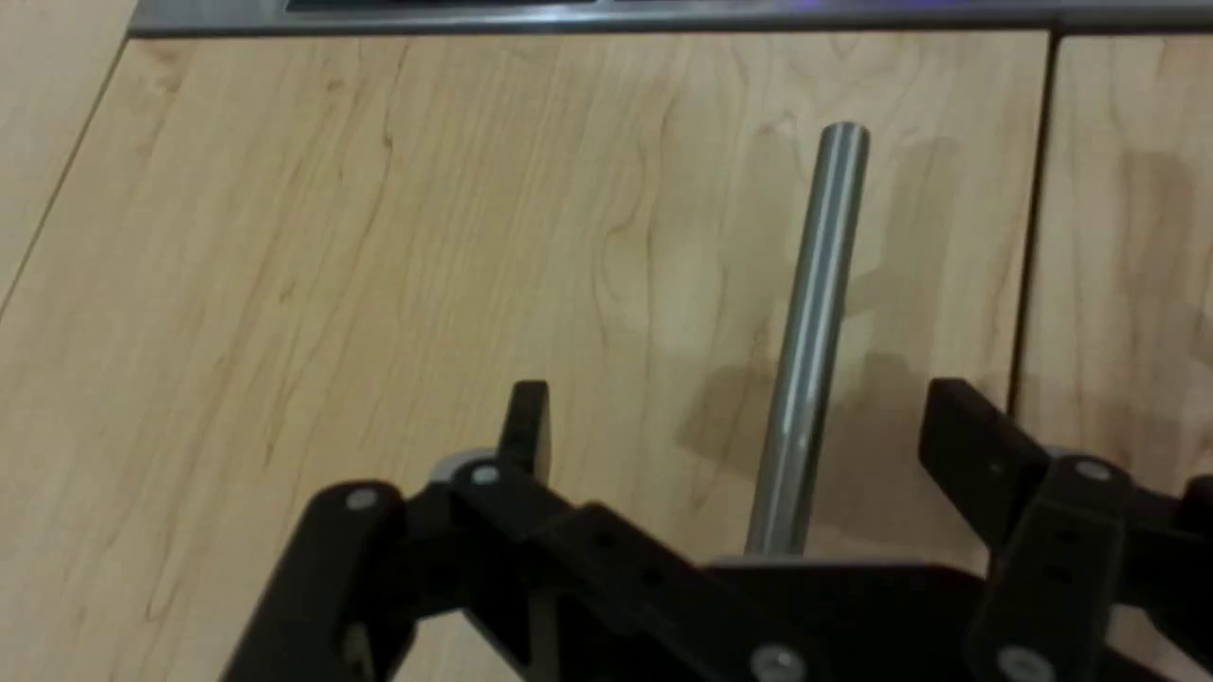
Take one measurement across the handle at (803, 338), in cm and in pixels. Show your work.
Physical span ≈ 1.2 cm
Endpoints: (783, 335), (837, 344)
Apparent span = √((837 - 783)² + (344 - 335)²) = 55 px
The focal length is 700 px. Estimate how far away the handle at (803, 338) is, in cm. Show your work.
Distance = focal length × physical span / apparent span = 700 × 1.2 / 55 = 15.3 cm
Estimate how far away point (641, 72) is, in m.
0.237
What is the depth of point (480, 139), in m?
0.248
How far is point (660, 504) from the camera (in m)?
0.190
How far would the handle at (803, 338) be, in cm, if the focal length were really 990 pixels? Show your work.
Distance = focal length × physical span / apparent span = 990 × 1.2 / 55 = 21.6 cm
